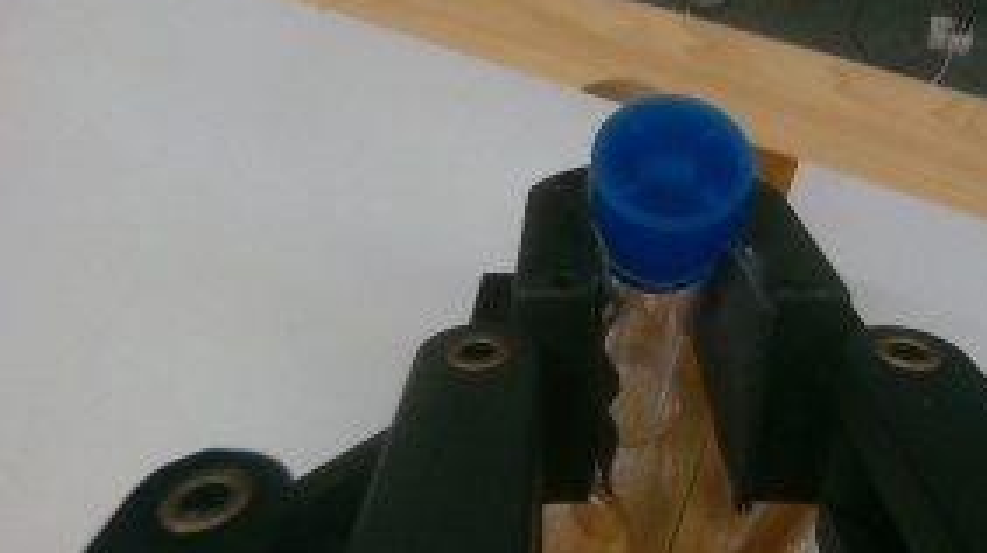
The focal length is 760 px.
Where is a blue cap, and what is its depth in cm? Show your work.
Position in the image: (673, 190)
Edges: (670, 96), (670, 288)
Apparent size = 288 - 96 = 192 px
Real size: about 2.2 cm
Depth = focal length * real size / apparent size = 760 * 2.2 / 192 = 8.7 cm
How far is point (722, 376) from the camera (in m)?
0.09
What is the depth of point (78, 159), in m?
0.30
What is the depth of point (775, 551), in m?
0.18
